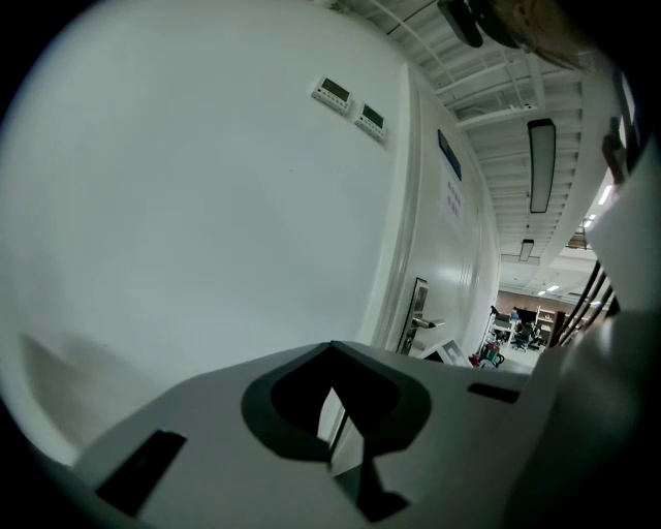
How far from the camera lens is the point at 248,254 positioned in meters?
0.203

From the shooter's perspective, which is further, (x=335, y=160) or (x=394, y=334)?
(x=394, y=334)

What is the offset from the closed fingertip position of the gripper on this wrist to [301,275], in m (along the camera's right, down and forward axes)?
(-0.057, -0.035, 0.138)

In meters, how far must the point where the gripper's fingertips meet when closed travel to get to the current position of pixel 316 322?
0.173

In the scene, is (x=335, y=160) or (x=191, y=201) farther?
(x=335, y=160)

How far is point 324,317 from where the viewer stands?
0.279 m

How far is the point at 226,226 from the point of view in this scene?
18.4cm

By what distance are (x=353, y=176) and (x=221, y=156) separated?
9.05 inches

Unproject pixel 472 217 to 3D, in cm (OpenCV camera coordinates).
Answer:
(89.8, -29.7, 76.9)

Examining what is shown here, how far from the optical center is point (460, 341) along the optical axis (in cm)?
90.5

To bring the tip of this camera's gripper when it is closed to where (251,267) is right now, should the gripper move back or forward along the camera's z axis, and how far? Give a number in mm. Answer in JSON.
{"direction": "forward", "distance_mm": 97}

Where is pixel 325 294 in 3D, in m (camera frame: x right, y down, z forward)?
(-0.010, 0.056, 0.276)

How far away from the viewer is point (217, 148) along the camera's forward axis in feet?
0.519

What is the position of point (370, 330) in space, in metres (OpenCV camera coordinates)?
(0.086, 0.146, 0.324)

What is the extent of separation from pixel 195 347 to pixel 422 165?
705 mm

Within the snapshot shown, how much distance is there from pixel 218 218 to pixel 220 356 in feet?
0.670

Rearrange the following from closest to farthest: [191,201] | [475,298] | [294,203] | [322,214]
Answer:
[191,201]
[294,203]
[322,214]
[475,298]

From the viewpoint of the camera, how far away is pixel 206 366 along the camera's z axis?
175mm

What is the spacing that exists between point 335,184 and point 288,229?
0.397 ft

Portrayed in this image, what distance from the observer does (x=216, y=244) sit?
17.9 centimetres

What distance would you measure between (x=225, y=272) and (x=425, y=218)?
1.699 ft

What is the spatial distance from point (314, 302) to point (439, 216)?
531mm

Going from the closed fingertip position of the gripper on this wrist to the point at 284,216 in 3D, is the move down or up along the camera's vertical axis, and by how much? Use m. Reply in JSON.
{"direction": "up", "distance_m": 0.125}

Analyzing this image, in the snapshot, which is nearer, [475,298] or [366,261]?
[366,261]

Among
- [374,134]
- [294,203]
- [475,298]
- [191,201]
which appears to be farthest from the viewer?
[475,298]

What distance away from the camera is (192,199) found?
0.155 metres

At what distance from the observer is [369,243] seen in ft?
1.043
